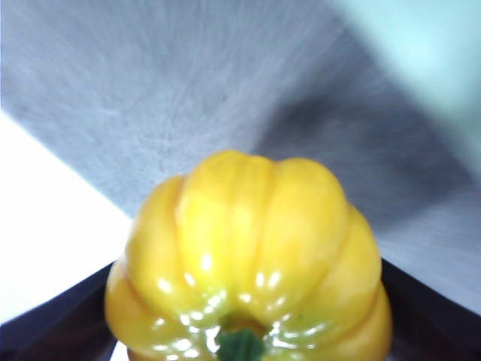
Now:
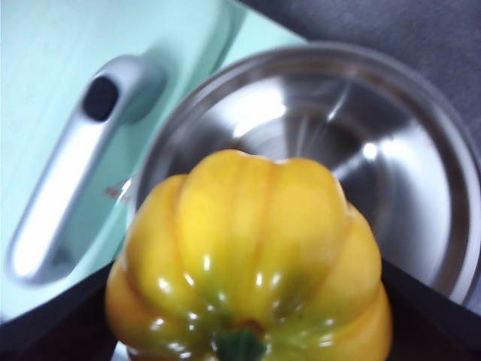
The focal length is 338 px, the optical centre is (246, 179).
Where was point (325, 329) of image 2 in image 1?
moved
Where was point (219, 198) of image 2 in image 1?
moved
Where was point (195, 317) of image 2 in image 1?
moved
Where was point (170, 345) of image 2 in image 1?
moved
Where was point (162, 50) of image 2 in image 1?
out of view
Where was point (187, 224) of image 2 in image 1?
moved
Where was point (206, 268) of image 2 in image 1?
moved
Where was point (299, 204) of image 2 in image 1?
moved
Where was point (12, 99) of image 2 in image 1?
out of view
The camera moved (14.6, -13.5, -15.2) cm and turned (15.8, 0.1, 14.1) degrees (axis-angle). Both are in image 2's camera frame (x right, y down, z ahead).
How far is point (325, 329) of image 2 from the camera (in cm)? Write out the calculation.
Same point in image 1: it moved, so can't triangulate
Depth by eye ~ 7.0 cm
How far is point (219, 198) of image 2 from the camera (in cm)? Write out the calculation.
Same point in image 1: it moved, so can't triangulate
Depth by eye ~ 7.9 cm
